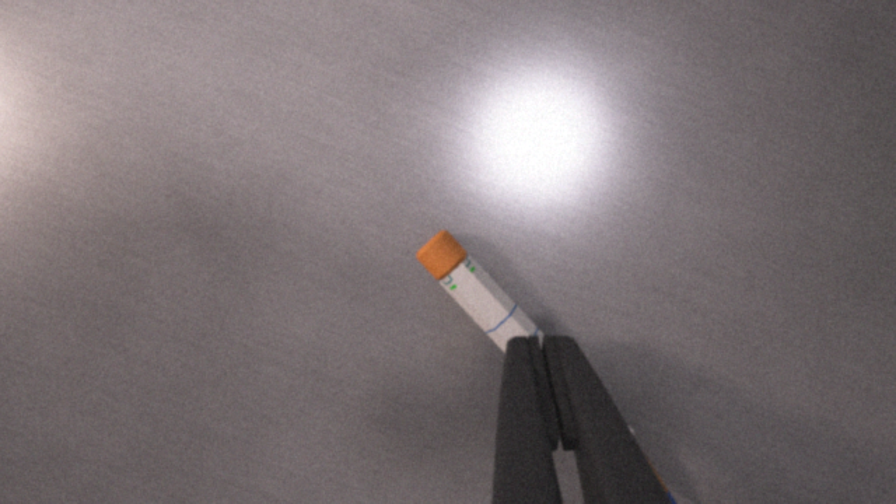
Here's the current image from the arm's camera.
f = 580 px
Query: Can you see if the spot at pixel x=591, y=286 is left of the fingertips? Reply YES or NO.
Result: NO
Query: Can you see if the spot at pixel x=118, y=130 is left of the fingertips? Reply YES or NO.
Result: YES
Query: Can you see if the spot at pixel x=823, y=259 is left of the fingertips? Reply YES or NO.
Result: NO
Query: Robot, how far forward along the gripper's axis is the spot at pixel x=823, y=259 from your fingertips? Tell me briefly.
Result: Roughly 1.7 centimetres ahead of the tips.
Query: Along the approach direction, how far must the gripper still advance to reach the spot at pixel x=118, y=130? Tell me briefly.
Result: Roughly 3.8 centimetres.
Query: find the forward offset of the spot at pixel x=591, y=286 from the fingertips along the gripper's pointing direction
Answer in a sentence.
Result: I'd say 1.5 centimetres.
